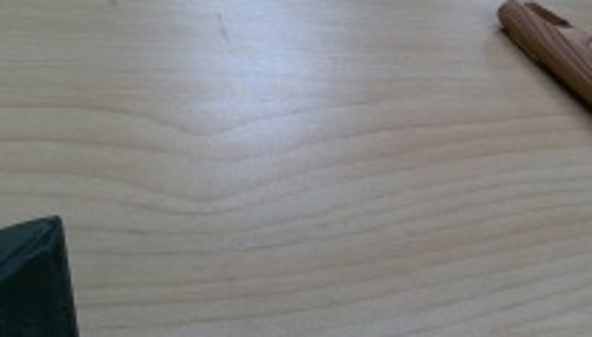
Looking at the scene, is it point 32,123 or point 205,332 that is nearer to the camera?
point 205,332

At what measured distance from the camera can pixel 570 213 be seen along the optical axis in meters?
0.177

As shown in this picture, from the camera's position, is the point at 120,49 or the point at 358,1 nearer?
the point at 120,49

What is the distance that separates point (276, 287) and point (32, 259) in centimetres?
7.3

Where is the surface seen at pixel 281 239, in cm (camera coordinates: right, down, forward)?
(-0.3, 1.7, 15.0)

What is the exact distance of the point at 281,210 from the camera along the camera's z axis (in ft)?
0.515

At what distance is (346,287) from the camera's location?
14.3 centimetres

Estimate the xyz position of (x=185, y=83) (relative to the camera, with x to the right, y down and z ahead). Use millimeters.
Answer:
(-33, -25, 187)

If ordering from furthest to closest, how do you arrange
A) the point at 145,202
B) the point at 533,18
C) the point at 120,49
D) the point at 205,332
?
the point at 533,18 > the point at 120,49 > the point at 145,202 > the point at 205,332

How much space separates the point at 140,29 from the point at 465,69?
113 millimetres

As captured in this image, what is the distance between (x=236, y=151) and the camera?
0.558 feet

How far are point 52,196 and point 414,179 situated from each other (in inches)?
3.77

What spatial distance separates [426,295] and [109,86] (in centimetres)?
10.6

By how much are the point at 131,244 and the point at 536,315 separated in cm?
9.9

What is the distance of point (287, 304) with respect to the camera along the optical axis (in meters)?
0.137

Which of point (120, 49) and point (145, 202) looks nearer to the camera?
point (145, 202)

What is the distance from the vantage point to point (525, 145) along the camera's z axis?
0.197 meters

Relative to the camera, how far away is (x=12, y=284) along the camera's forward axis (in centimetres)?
7.1

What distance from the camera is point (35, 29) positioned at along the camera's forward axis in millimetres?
193

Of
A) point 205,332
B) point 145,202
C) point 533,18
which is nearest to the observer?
point 205,332

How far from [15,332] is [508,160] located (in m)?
0.156

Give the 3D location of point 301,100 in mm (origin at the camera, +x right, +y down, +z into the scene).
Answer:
(2, -20, 191)

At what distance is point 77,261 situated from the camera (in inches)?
5.35
